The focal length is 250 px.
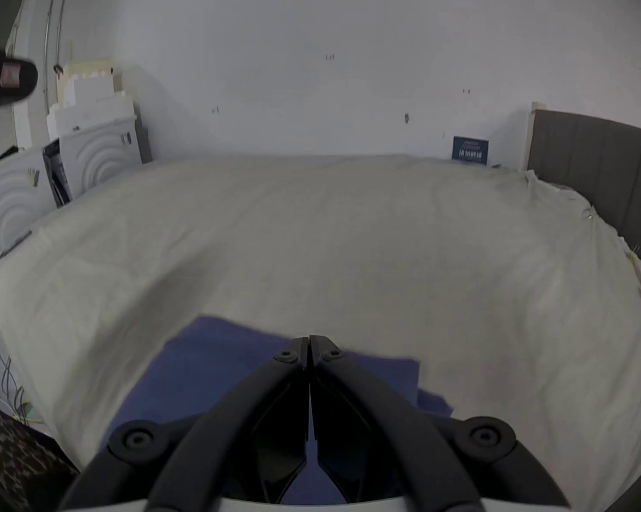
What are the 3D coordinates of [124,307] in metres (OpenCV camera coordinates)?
(-0.262, 0.077, 0.258)

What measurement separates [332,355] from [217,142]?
4.602 ft

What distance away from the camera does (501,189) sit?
0.56 metres

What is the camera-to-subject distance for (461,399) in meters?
0.17

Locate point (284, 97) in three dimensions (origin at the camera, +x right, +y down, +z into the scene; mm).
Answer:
(-167, -745, 984)

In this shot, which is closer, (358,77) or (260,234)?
(260,234)

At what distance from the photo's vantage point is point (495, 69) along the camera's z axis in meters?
0.67

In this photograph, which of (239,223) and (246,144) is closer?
(239,223)

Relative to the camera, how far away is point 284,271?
1.075 ft

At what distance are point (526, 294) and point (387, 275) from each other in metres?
0.20

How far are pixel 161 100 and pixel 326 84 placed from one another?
42.18 inches

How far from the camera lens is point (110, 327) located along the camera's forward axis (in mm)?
226

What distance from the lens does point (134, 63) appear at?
3.179 ft

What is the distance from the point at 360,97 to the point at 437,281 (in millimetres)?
955

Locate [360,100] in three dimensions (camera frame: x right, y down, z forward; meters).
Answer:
(0.180, -0.678, 0.923)

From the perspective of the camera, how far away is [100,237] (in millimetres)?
418

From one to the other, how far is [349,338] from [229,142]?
1.27 meters

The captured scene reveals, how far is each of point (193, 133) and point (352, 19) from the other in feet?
3.46

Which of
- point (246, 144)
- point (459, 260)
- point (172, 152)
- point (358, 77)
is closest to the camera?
point (459, 260)

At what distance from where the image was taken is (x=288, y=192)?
0.57 metres

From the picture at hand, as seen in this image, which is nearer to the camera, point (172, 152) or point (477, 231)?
point (477, 231)

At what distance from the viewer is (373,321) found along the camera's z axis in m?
0.26

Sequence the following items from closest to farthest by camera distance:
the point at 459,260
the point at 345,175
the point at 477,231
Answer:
the point at 459,260 → the point at 477,231 → the point at 345,175
